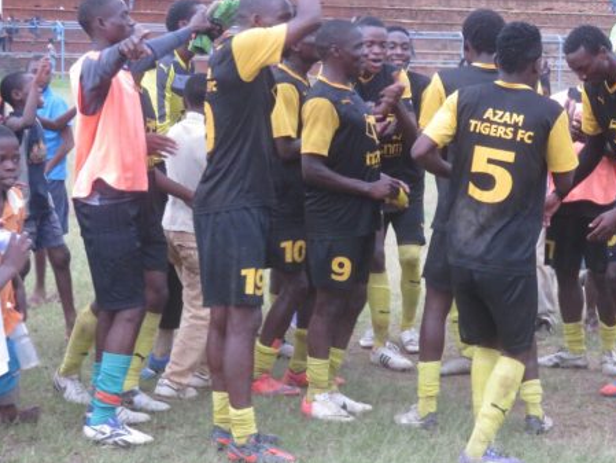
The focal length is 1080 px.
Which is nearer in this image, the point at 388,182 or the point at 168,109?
the point at 388,182

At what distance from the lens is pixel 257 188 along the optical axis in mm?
5525

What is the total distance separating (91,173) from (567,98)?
4.36 meters

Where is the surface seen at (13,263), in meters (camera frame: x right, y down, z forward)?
(-1.15, 0.12, 4.27)

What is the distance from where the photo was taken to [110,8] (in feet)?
19.6

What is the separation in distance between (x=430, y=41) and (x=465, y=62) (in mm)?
31154

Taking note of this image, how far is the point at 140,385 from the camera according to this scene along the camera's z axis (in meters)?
7.13

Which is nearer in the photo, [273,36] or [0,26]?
[273,36]

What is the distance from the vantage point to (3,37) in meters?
32.8

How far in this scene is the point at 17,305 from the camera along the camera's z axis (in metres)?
6.30

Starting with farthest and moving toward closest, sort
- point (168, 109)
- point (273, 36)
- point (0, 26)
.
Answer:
point (0, 26) → point (168, 109) → point (273, 36)

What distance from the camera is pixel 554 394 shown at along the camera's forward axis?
6994 mm

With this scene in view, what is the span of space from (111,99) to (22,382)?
7.02 feet

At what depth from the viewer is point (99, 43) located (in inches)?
237

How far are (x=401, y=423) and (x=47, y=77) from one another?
3.81 meters

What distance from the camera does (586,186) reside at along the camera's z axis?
746 cm

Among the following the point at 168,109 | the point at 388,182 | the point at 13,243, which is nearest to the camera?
the point at 13,243

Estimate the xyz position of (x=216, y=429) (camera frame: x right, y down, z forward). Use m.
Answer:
(-0.49, 1.06, 5.87)

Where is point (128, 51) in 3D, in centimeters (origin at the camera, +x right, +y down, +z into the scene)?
(-90, -90, 545)

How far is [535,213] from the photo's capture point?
5483mm

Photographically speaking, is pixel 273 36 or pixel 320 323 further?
pixel 320 323

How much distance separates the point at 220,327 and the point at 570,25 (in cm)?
3890

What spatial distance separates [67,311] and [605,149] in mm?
4083
